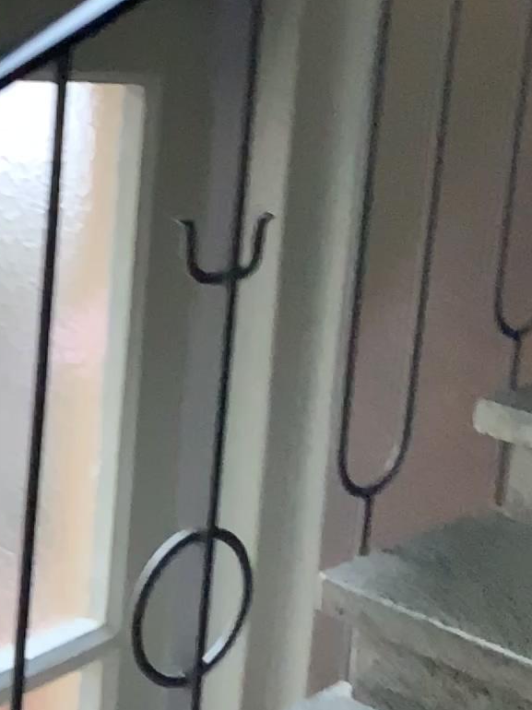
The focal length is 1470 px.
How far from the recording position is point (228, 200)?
1.51 meters

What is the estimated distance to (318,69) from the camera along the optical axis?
2096mm

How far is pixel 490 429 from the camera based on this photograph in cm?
194

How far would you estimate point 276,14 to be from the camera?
2.03 m

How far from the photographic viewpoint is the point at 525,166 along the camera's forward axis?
244 cm

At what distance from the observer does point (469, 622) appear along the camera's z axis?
1666 mm

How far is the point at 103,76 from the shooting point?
2006mm

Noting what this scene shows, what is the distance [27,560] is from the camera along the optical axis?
145cm

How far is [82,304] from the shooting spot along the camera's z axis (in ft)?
6.89
